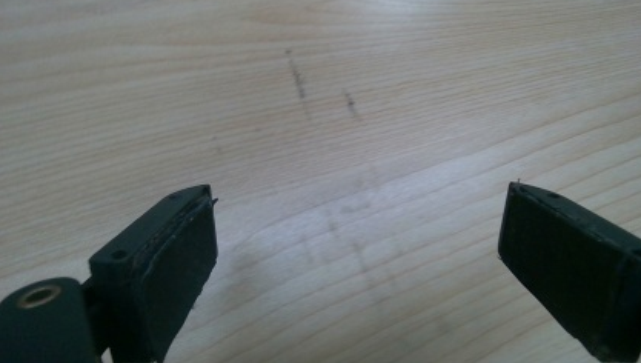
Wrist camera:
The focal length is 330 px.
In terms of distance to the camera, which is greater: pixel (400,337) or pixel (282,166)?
Pixel (282,166)
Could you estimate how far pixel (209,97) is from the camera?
~15.5 centimetres
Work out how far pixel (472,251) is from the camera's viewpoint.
~13.7 centimetres
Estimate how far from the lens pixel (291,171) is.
~14.5 centimetres
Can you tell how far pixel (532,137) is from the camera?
~16.0 centimetres
